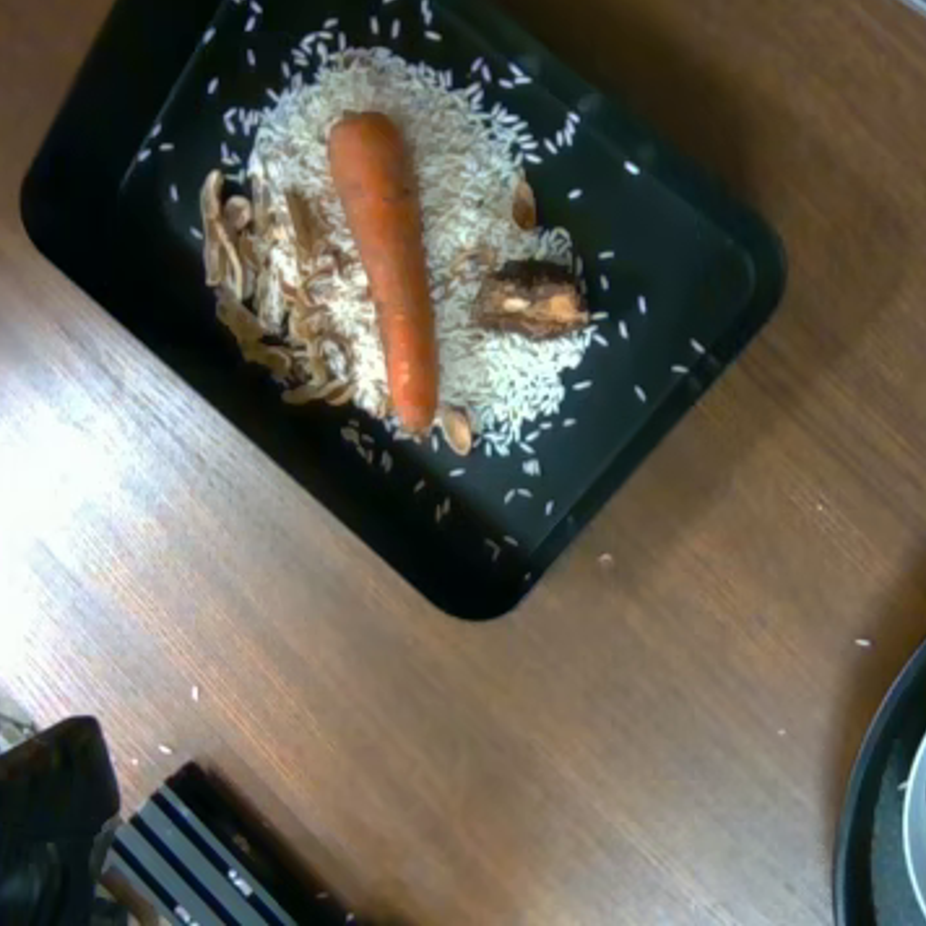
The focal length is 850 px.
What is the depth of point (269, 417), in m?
0.37
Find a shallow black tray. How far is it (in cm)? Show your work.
Position in the image: (139, 136)
Edges: (221, 411), (542, 48)
Size in pixels = sqrt((542 - 221)^2 + (411 - 48)^2) = 485 px
Real size: about 19.5 cm
Depth = focal length * real size / size in pixels = 850 * 19.5 / 485 = 34.2 cm
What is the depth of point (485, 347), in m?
0.34
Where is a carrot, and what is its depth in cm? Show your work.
Position in the image: (368, 157)
Edges: (356, 113), (435, 410)
Size in pixels = sqrt((435 - 356)^2 + (410 - 113)^2) = 307 px
Real size: about 11.7 cm
Depth = focal length * real size / size in pixels = 850 * 11.7 / 307 = 32.4 cm
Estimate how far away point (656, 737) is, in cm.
36.2
